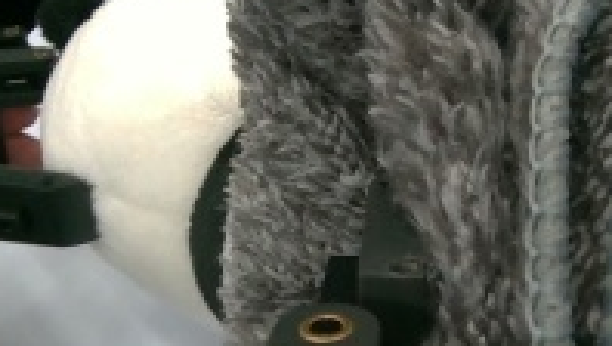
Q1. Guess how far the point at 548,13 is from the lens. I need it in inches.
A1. 2.9 inches.

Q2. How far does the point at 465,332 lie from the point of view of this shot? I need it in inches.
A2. 3.0 inches.

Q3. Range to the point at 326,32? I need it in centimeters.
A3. 10.5 centimeters.

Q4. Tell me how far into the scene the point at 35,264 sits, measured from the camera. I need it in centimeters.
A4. 40.2 centimeters.

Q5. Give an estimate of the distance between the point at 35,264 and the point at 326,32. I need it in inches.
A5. 13.4 inches.

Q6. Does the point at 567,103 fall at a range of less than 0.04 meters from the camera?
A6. No.

